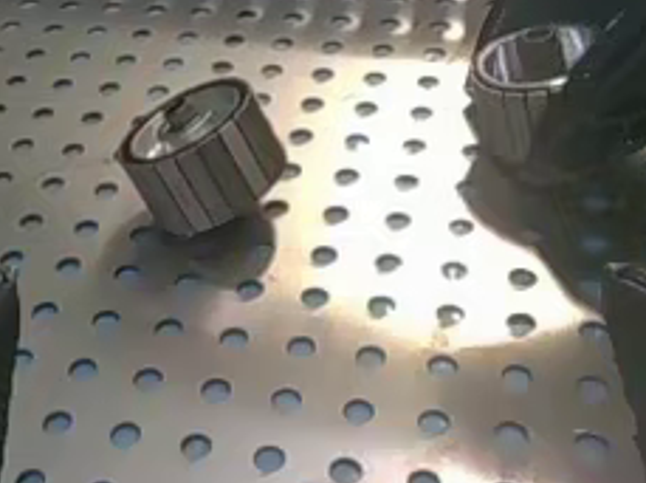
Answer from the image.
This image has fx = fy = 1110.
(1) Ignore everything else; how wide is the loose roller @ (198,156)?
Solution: Around 3.5 centimetres
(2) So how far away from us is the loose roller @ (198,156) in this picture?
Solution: Around 25.2 centimetres
